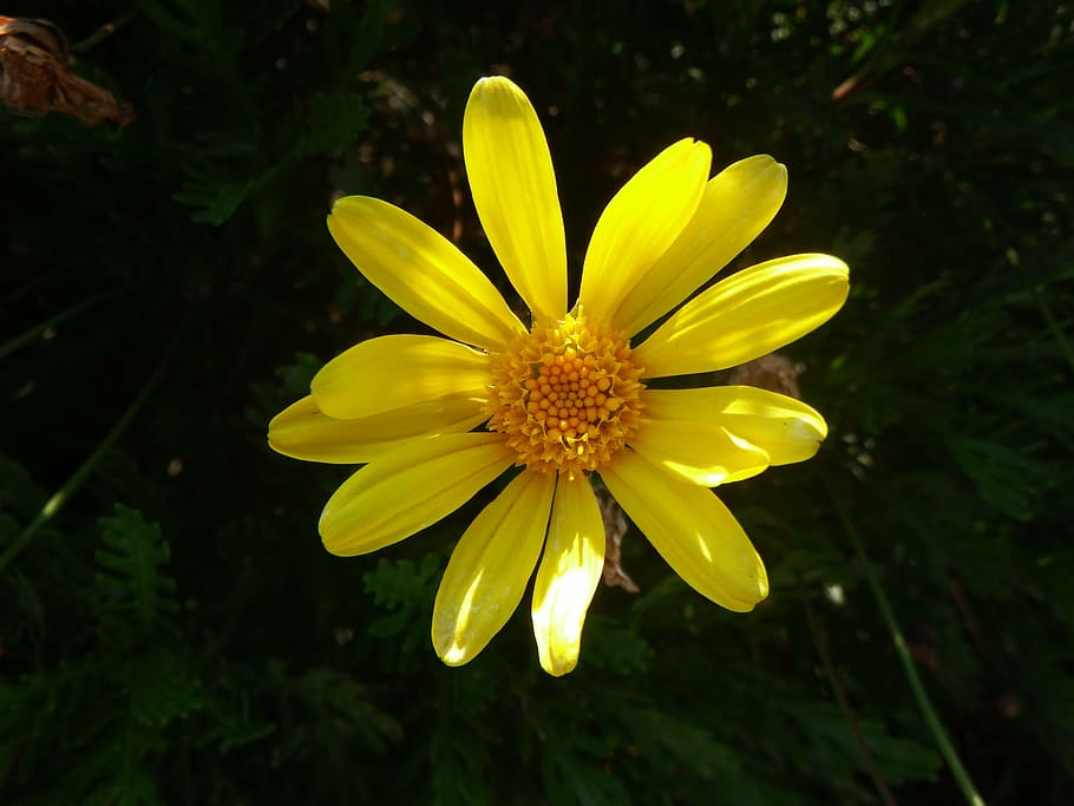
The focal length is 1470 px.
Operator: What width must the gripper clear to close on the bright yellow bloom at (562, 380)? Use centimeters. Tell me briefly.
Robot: Best guess: 4.9 cm.
